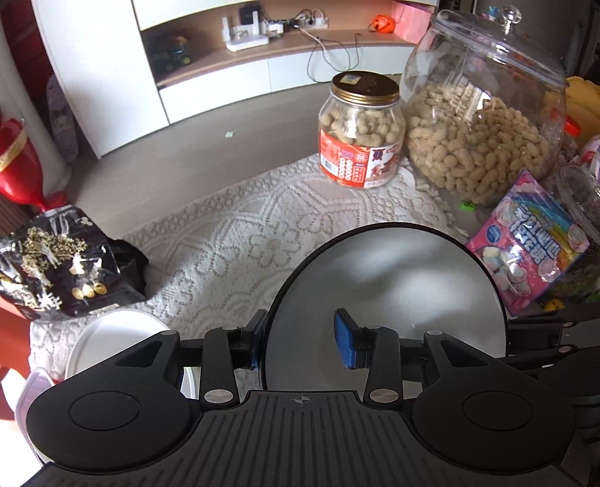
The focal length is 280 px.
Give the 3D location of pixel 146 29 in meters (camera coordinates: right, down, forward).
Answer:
(-0.717, -1.011, 0.853)

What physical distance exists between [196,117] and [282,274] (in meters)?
1.33

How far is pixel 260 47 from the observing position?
4.095 feet

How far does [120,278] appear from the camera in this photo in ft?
0.85

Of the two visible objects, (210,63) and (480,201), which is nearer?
(480,201)

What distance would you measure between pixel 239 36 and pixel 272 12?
26.0 cm

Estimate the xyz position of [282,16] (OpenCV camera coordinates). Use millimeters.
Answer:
(-112, -1410, 1282)

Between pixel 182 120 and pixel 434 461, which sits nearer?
pixel 434 461

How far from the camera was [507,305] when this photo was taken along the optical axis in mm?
279

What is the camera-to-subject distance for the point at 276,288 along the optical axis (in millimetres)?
316

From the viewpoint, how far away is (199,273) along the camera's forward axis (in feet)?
1.08

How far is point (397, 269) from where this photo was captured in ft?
0.54

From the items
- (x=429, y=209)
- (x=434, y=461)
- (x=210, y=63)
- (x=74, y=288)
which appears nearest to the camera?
(x=434, y=461)

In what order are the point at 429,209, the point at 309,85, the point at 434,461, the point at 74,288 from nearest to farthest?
the point at 434,461, the point at 74,288, the point at 429,209, the point at 309,85

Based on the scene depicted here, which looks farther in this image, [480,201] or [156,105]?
[156,105]

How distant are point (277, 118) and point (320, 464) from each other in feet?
4.57

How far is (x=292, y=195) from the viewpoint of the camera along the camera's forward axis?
0.39m

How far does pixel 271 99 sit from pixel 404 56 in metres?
0.96

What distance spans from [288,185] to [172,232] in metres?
0.18

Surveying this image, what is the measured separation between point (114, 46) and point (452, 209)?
142.6cm

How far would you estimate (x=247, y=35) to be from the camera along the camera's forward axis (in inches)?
50.72

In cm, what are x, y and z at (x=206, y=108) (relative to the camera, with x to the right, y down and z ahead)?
(-50.7, -74.4, 131.2)

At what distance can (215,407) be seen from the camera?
57mm
